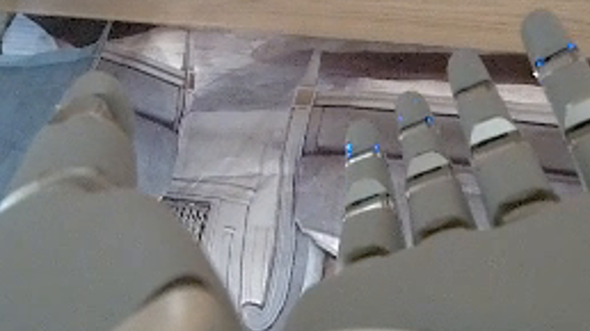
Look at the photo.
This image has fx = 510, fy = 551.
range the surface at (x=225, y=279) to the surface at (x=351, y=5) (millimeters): 310
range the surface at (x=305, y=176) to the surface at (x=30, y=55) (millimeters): 535
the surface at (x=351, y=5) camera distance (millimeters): 484
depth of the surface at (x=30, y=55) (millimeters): 836
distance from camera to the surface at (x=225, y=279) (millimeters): 594
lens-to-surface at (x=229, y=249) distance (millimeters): 594
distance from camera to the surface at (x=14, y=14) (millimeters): 874
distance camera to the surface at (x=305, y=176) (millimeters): 554
